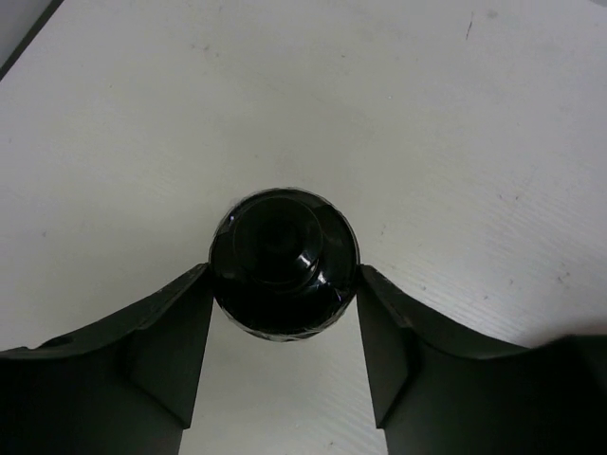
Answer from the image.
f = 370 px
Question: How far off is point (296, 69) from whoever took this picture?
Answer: approx. 27.4 centimetres

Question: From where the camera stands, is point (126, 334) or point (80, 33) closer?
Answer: point (126, 334)

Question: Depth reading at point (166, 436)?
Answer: approx. 9.1 centimetres

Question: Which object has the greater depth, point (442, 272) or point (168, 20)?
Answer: point (168, 20)

